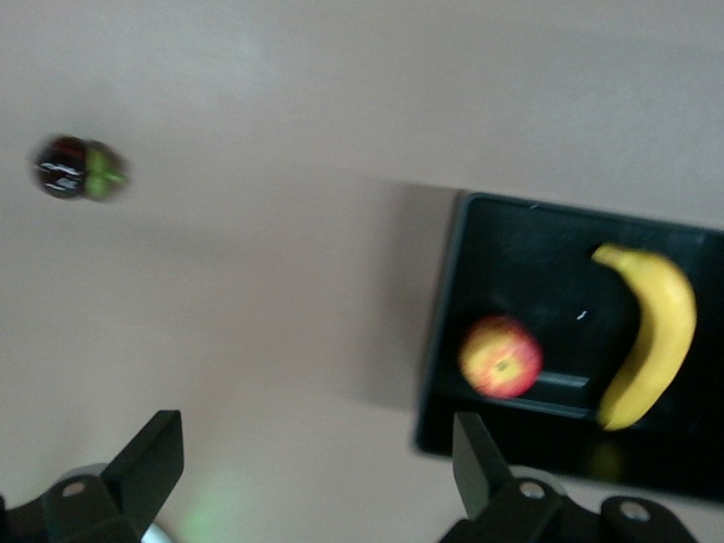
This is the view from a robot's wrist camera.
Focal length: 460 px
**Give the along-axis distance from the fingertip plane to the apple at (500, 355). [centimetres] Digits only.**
25.2

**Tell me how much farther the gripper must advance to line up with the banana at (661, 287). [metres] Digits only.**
0.261

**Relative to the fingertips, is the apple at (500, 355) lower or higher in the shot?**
Higher.

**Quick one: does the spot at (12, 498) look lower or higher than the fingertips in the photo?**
Lower.

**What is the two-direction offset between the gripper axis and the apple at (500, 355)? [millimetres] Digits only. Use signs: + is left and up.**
-150, -45

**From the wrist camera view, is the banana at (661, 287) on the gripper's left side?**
No.

